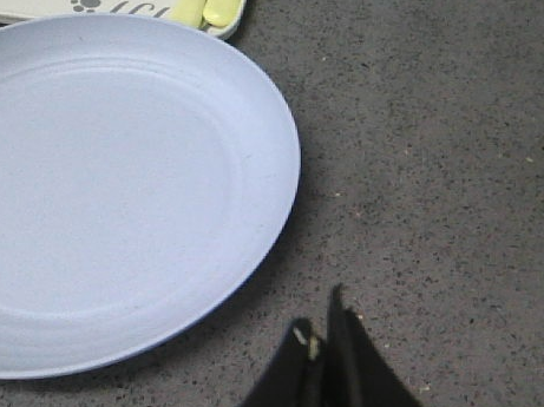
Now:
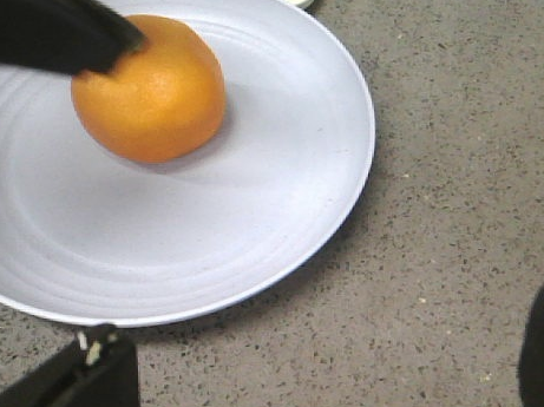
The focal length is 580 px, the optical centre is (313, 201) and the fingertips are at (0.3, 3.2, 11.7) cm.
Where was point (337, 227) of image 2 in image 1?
[266, 252]
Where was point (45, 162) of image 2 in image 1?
out of view
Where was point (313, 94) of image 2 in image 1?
[239, 122]
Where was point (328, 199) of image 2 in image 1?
[259, 226]
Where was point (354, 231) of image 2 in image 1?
[289, 255]
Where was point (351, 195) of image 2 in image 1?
[279, 219]
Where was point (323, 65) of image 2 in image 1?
[248, 93]
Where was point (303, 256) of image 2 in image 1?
[233, 285]
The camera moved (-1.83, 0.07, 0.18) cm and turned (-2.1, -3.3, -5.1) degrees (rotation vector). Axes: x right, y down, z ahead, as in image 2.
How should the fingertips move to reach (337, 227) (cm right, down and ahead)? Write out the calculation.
Same point in image 1: (266, 252)
Lens distortion: small
With the camera's turn undone = (266, 252) rotated by (2.1, 3.3, 5.1) degrees = (296, 228)
Parallax in x = 296 - 337 = -41 px
Pixels from centre = 296 - 313 = -17 px
Depth = (focal length · move right - pixels from centre · move ahead) / parallax = (580 · (-1.83) - (-17) · 0.18) / (-41) = (-1061.4 - (-3.06)) / (-41) = -1058.34 / (-41) = 25.8 cm
Right of the camera = (x - centre x) · depth / focal length = (337 - 313) · 25.8 / 580 = 1.1 cm
Down from the camera = (y - centre y) · depth / focal length = (227 - 201) · 25.8 / 580 = 1.2 cm
Offset = (right, down, depth) - fingertips = (1.1, 1.2, 25.8) - (0.3, 3.2, 11.7) = (0.8, -2.0, 14.1) cm
Between the fingers? no
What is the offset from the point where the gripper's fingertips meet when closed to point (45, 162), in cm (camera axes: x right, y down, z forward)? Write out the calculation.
Same point in image 1: out of view, so can't triangulate
Depth ≈ 30.8 cm
Right of the camera = (x - centre x) · depth / focal length = (45 - 313) · 30.8 / 580 = -14.2 cm
Down from the camera = (y - centre y) · depth / focal length = (162 - 201) · 30.8 / 580 = -2.1 cm
Offset = (right, down, depth) - fingertips = (-14.2, -2.1, 30.8) - (0.3, 3.2, 11.7) = (-14.5, -5.3, 19.1) cm
Between the fingers? no
